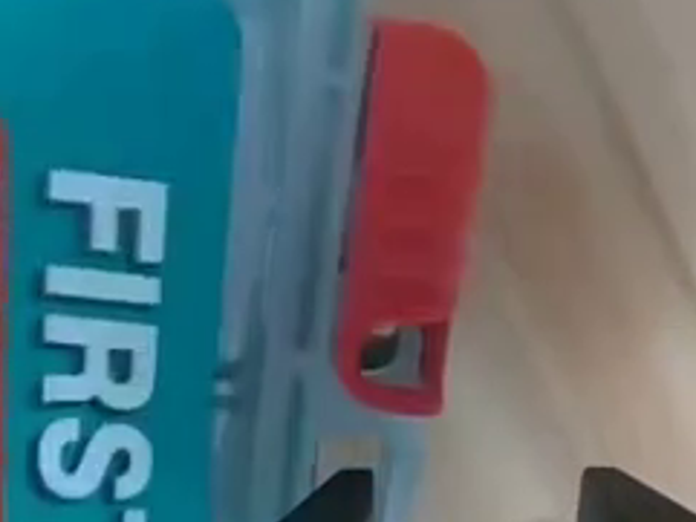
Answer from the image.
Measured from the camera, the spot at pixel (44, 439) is 14.0 centimetres away.
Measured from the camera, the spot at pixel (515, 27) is 13.2 centimetres away.
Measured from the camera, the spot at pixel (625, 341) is 14.2 centimetres away.
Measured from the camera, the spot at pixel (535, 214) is 13.7 centimetres away.
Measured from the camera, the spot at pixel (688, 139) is 13.5 centimetres away.
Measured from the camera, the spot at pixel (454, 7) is 13.1 centimetres away.
